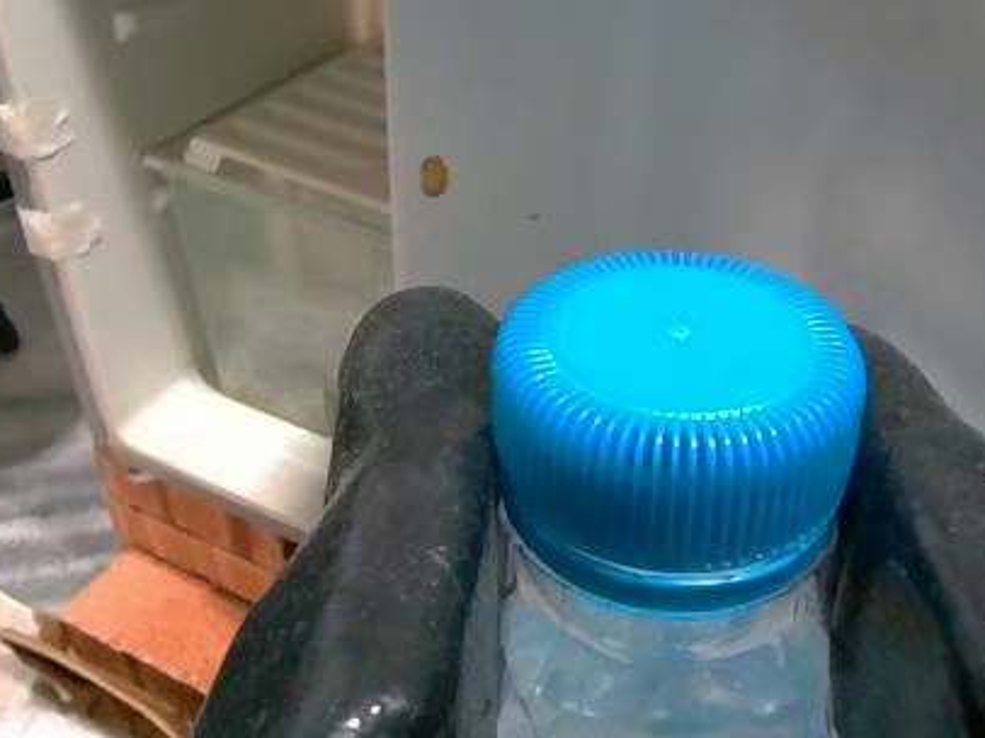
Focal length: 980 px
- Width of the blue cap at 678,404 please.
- The physical width of the blue cap at 678,404 comes out to 26 mm.
